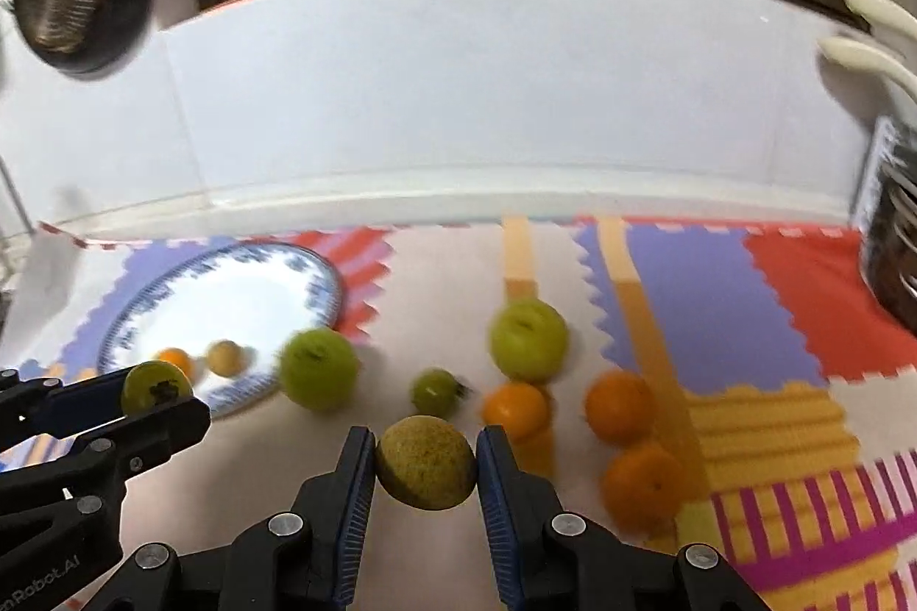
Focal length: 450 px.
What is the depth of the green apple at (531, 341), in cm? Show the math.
Physical span ≈ 4.6 cm
Edge pixels: (490, 327), (566, 353)
Span in pixels = √((566 - 490)² + (353 - 327)²) = 80 px
Distance = focal length × physical span / span in pixels = 450 × 4.6 / 80 = 25.9 cm
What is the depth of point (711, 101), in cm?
30.8
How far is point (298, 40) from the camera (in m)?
0.327
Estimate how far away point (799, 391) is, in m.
0.231
